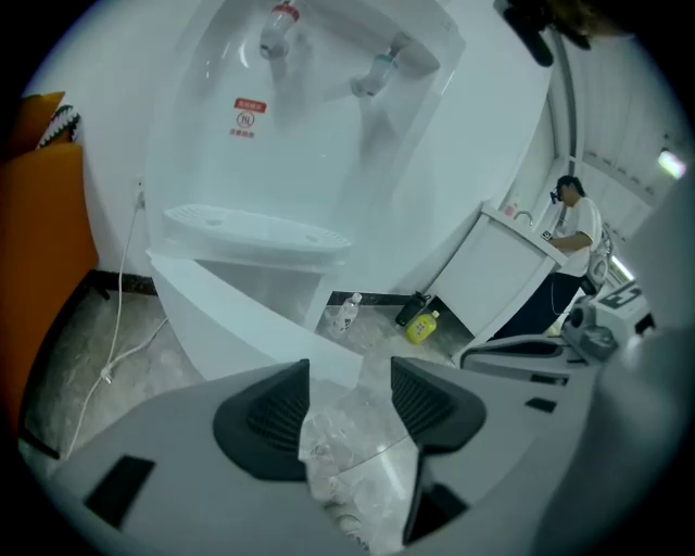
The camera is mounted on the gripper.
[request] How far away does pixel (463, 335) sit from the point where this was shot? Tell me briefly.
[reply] In this image, the depth of pixel (463, 335) is roughly 1084 mm.
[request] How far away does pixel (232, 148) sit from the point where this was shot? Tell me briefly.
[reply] In this image, the depth of pixel (232, 148) is roughly 128 mm.
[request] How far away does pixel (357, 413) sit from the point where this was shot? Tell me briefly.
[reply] In this image, the depth of pixel (357, 413) is roughly 443 mm.
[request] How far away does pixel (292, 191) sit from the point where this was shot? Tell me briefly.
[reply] In this image, the depth of pixel (292, 191) is roughly 187 mm.
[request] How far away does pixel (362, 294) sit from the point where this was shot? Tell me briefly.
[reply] In this image, the depth of pixel (362, 294) is roughly 828 mm.
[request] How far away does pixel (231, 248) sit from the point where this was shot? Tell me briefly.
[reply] In this image, the depth of pixel (231, 248) is roughly 147 mm.
